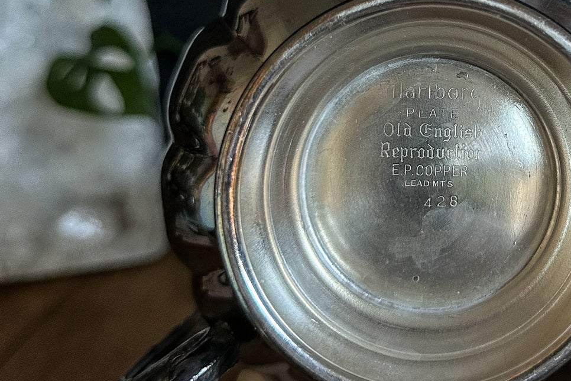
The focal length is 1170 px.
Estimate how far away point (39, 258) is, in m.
0.46
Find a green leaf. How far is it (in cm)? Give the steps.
Pixel: (104, 78)
Edges: (47, 73), (151, 80)
Span in pixels = sqrt((151 - 47)^2 + (80 - 73)^2) = 104 px
Real span: about 3.8 cm
Distance = focal length * real span / span in pixels = 1170 * 3.8 / 104 = 42.8 cm
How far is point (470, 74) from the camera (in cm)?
37.6
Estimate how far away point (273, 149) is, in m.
0.37
